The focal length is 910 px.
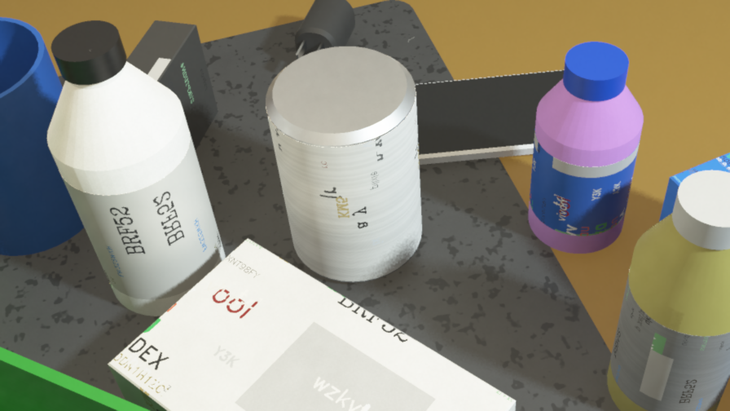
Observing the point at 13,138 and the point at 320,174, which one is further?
the point at 13,138

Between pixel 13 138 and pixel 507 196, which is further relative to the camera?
pixel 507 196

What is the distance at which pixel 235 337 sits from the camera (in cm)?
43.5

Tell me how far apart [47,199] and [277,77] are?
0.524ft

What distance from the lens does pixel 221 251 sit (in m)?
0.508

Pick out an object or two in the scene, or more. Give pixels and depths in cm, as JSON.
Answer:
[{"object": "plug", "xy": [325, 26], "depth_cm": 61.1}, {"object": "bottle", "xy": [585, 152], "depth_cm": 44.9}, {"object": "can", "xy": [348, 161], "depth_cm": 43.1}]

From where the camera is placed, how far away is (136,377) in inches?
16.67

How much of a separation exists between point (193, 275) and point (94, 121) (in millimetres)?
110

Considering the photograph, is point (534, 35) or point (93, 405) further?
point (534, 35)

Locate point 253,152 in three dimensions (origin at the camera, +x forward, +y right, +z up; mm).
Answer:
(581, -71, 34)

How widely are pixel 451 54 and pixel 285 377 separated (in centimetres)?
30.2

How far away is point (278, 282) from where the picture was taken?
1.494ft

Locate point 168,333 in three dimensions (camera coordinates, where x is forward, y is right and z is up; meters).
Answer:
(0.439, -0.094, -0.062)

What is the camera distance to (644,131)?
56.9 cm

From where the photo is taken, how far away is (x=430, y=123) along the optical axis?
57.5cm

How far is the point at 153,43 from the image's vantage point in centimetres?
54.8

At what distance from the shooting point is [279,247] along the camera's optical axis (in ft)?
1.721

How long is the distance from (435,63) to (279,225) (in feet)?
0.571
